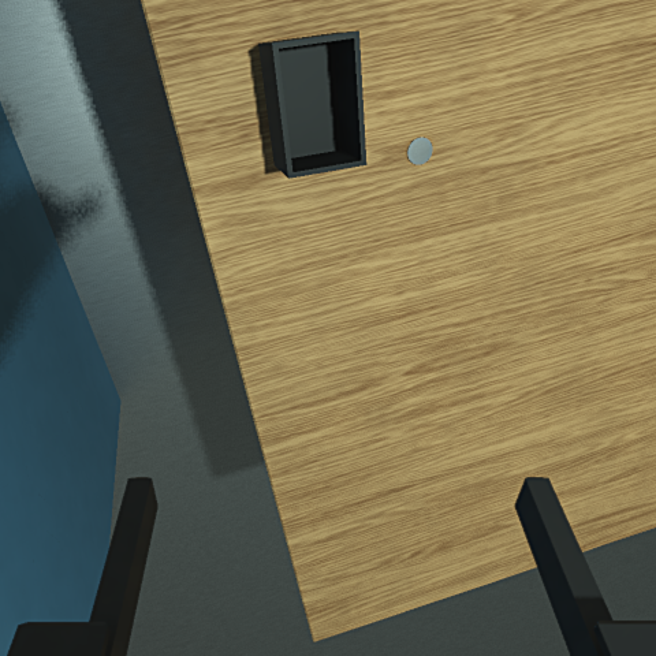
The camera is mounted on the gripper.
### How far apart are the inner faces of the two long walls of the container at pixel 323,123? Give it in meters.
0.06 meters.

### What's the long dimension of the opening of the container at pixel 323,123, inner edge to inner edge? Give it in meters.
0.09 meters.

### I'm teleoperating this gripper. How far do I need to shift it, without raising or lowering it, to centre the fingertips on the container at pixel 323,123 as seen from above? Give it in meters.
0.10 meters.

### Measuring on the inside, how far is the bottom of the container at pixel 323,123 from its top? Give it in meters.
0.05 meters.

